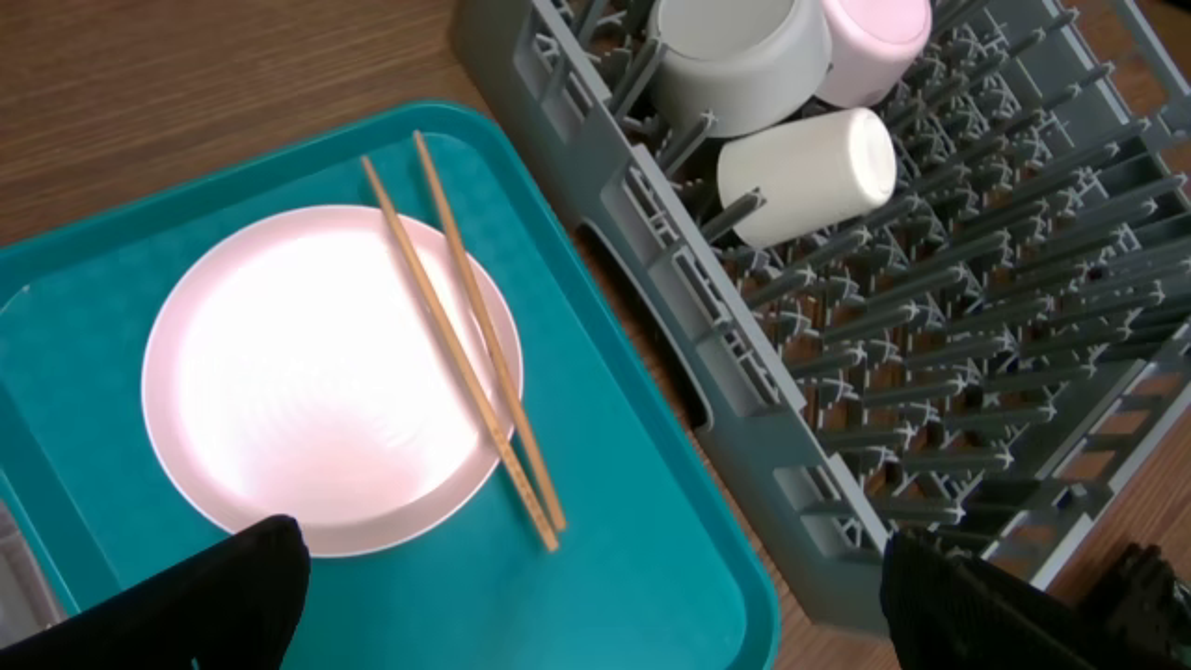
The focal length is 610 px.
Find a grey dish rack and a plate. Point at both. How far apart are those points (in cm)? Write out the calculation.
Grey dish rack: at (933, 354), depth ≈ 43.3 cm
Plate: at (311, 425), depth ≈ 32.2 cm
Difference in the image plane ≈ 39.6 cm
Depth difference = 43.3 - 32.2 = 11.1 cm
Distance = √(difference in the image plane² + depth difference²) = √(39.6² + 11.1²) = 41.1 cm
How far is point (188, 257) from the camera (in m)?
0.324
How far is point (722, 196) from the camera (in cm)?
37.4
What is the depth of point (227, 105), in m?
0.352
